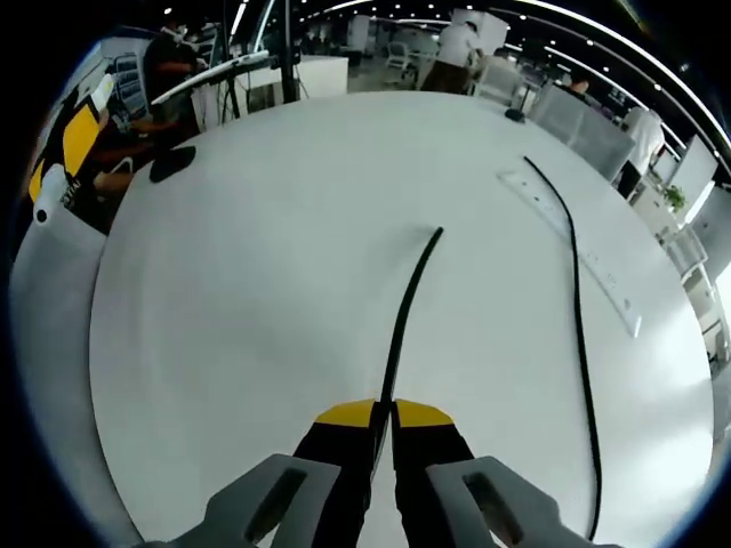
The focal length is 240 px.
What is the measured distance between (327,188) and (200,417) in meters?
0.237

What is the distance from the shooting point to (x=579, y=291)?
188 mm

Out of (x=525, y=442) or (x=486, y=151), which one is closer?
(x=525, y=442)

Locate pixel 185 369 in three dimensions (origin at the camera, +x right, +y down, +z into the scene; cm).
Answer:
(-13.8, 6.2, 12.8)

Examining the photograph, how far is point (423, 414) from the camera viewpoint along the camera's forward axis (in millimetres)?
87

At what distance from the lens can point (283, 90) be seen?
480 millimetres

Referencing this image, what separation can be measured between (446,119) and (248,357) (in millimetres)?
533

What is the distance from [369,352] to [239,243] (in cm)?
14.9

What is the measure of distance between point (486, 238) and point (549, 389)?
15.3cm

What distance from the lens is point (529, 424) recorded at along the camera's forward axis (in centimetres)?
12.7

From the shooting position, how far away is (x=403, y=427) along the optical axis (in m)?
0.079

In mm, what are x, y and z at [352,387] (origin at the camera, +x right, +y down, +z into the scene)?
(-14, 64, 139)

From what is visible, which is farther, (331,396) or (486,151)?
(486,151)

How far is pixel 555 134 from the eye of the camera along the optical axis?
0.603 meters

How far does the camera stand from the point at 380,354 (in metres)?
0.152

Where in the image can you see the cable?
(406, 307)

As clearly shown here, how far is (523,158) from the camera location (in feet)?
1.171

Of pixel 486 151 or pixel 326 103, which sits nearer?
pixel 486 151
